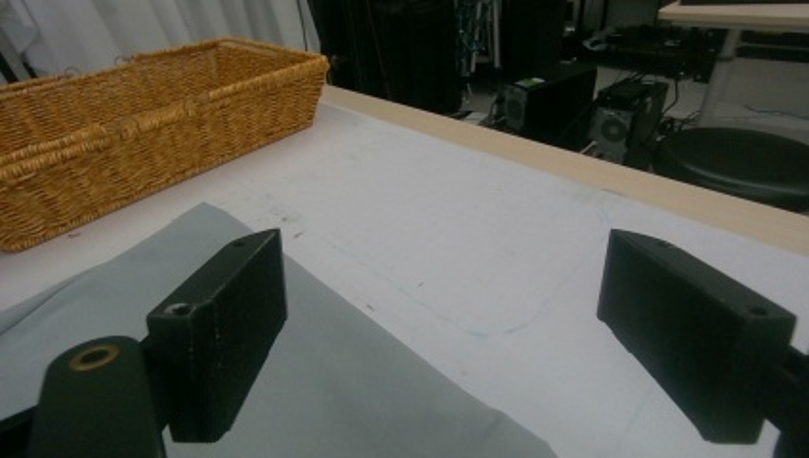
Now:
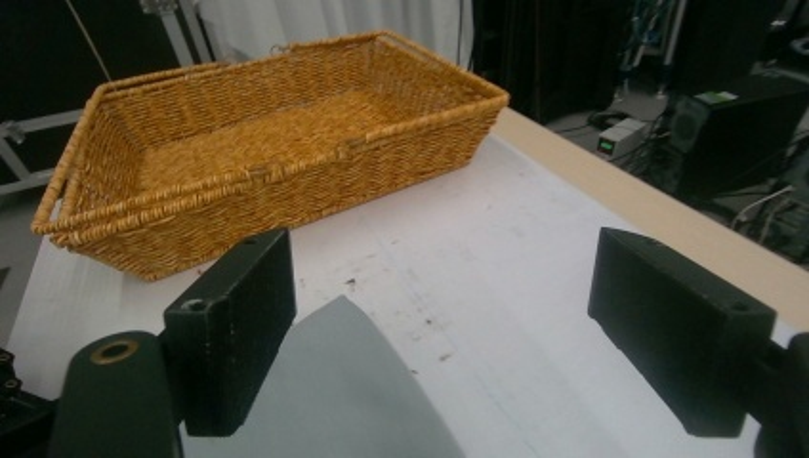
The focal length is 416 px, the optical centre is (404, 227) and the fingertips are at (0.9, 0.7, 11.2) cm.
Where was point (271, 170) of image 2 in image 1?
[127, 127]
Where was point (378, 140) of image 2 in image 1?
[222, 98]
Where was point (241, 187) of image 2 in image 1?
[100, 144]
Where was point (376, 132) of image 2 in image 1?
[218, 91]
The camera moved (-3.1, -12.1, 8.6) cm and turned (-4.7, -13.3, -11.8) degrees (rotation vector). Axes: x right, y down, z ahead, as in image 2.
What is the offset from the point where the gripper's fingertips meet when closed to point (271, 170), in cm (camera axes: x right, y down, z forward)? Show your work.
Same point in image 1: (127, 127)
Lens distortion: small
Without the rotation = (127, 127) rotated by (4.7, 13.3, 11.8) degrees = (270, 62)
Shift in y = 62 − 170 = -108 px
Pixels from centre = 62 − 227 = -165 px
Depth = (focal length × move down − pixels from centre × move ahead) / shift = (416 × (-12.1) − (-165) × 8.6) / (-108) = (-5033.6 − (-1419)) / (-108) = -3614.6 / (-108) = 33.5 cm
Right of the camera = (x − centre x) × depth / focal length = (271 − 404) × 33.5 / 416 = -10.7 cm
Down from the camera = (y − centre y) × depth / focal length = (170 − 227) × 33.5 / 416 = -4.6 cm
Offset = (right, down, depth) − fingertips = (-10.7, -4.6, 33.5) − (0.9, 0.7, 11.2) = (-11.6, -5.3, 22.3) cm
Between the fingers? no
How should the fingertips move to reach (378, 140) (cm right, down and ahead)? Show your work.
Same point in image 1: (222, 98)
Lens distortion: small
Without the rotation = (222, 98) rotated by (4.7, 13.3, 11.8) degrees = (356, 45)
Shift in y = 45 − 140 = -95 px
Pixels from centre = 45 − 227 = -182 px
Depth = (focal length × move down − pixels from centre × move ahead) / shift = (416 × (-12.1) − (-182) × 8.6) / (-95) = (-5033.6 − (-1565.2)) / (-95) = -3468.4 / (-95) = 36.5 cm
Right of the camera = (x − centre x) × depth / focal length = (378 − 404) × 36.5 / 416 = -2.3 cm
Down from the camera = (y − centre y) × depth / focal length = (140 − 227) × 36.5 / 416 = -7.6 cm
Offset = (right, down, depth) − fingertips = (-2.3, -7.6, 36.5) − (0.9, 0.7, 11.2) = (-3.2, -8.3, 25.3) cm
Between the fingers? no
